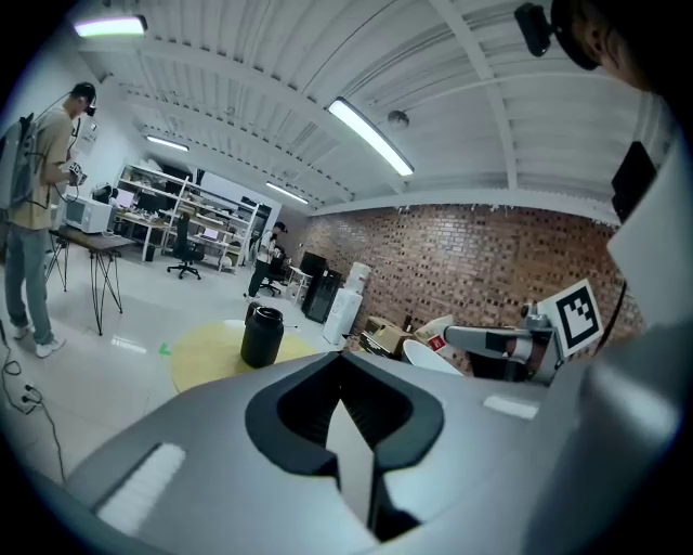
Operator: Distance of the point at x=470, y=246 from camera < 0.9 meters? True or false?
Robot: false
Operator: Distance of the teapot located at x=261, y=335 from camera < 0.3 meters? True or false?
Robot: false
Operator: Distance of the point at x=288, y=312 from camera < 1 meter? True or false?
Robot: false
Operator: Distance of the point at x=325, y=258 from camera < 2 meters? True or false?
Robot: false
